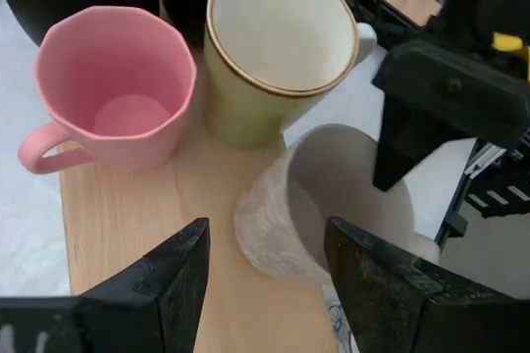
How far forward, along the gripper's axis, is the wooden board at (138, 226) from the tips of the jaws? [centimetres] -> Approx. 13.2 centimetres.
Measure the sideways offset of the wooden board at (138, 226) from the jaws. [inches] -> For the wooden board at (138, 226): 3.6 inches to the left.
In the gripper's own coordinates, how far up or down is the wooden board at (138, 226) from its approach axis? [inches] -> In the tool frame, the vertical correction needed to align with the wooden board at (138, 226) is 2.7 inches down.
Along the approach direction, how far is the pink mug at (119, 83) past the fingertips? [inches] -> 6.2 inches or so.
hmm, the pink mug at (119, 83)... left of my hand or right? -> Hmm, left.
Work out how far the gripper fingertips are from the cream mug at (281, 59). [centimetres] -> I estimate 11.9 centimetres.
